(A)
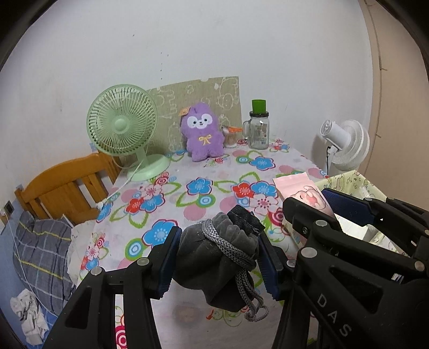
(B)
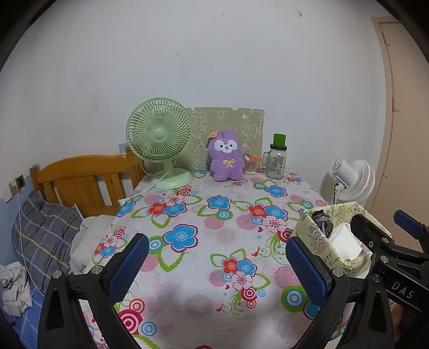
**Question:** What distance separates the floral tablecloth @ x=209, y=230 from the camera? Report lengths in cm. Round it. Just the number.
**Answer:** 40

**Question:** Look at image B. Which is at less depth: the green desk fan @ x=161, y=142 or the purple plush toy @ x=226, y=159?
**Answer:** green desk fan

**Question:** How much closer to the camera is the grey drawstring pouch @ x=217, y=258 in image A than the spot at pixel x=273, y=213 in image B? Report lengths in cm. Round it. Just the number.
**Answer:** 37

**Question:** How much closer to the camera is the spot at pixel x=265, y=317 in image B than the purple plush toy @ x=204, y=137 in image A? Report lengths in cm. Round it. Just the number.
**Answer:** 35

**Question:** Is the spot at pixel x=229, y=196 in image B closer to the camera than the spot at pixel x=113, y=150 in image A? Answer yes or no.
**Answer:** No.

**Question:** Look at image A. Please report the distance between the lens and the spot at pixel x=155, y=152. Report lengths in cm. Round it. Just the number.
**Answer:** 67

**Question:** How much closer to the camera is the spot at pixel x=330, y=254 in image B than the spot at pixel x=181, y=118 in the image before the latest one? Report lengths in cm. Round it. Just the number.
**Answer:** 39

